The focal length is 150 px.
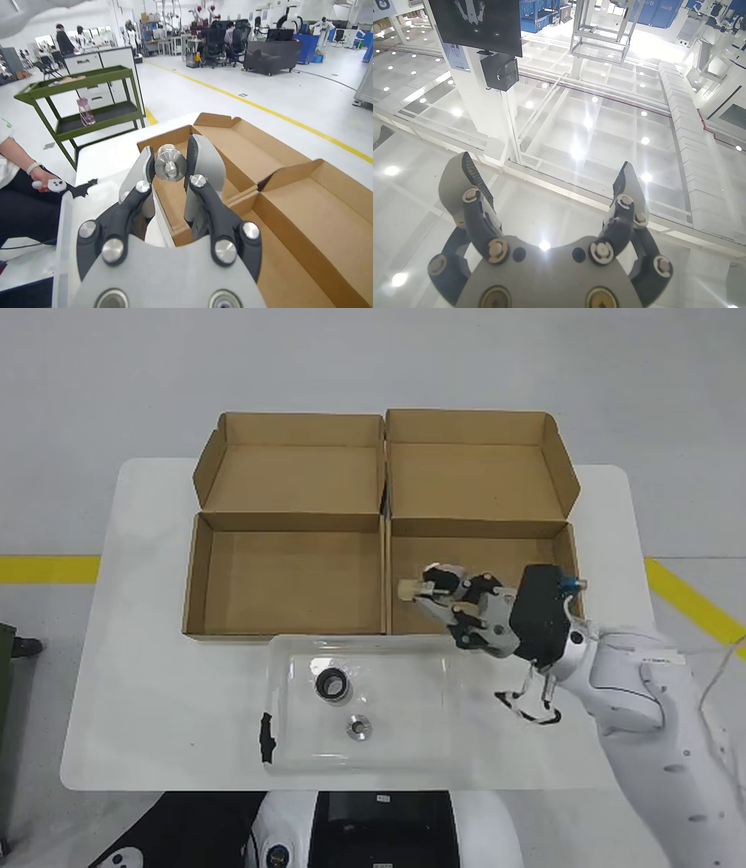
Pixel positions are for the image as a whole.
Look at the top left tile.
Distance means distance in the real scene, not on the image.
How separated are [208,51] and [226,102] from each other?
7.788ft

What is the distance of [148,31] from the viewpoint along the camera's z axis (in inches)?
194.35

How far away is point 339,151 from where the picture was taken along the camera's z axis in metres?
1.32

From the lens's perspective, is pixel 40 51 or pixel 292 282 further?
pixel 40 51

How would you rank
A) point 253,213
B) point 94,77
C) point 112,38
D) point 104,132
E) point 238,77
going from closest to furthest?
point 253,213 → point 94,77 → point 104,132 → point 238,77 → point 112,38

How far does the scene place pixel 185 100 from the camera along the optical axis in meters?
2.39

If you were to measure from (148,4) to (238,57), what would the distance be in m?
3.98

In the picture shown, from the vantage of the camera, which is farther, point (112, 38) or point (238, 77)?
point (112, 38)

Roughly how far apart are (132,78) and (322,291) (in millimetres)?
1237

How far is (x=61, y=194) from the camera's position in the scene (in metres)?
0.61

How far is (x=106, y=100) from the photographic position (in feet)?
5.80

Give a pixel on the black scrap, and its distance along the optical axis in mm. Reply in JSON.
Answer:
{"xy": [82, 189], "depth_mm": 339}

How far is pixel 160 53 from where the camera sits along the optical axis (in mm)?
5466

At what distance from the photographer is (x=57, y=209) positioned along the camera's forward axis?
56.5 centimetres

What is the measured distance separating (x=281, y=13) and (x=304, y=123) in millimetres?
2406

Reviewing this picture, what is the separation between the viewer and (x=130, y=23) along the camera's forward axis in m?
4.67

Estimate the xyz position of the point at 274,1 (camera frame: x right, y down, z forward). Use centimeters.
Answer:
(169.9, -287.8, 257.9)

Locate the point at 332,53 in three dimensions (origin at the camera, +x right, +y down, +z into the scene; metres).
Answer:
(4.512, -3.077, 4.296)
